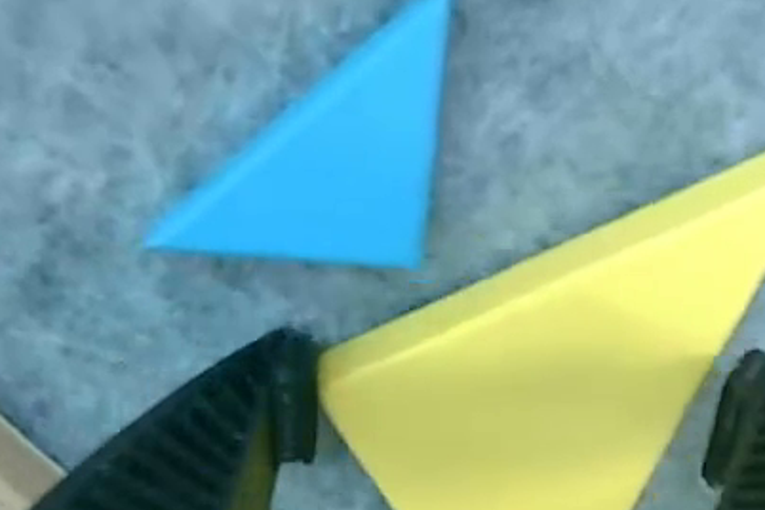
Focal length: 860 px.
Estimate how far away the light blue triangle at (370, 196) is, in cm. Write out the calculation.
Actual size ≈ 2.4 cm
Endpoints: (289, 103), (421, 254)
Apparent size = √((421 - 289)² + (254 - 103)²) = 201 px
Depth = focal length · actual size / apparent size = 860 · 2.4 / 201 = 10.3 cm
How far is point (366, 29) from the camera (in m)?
0.10
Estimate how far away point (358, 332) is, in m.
0.12
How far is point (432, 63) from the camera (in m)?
0.10
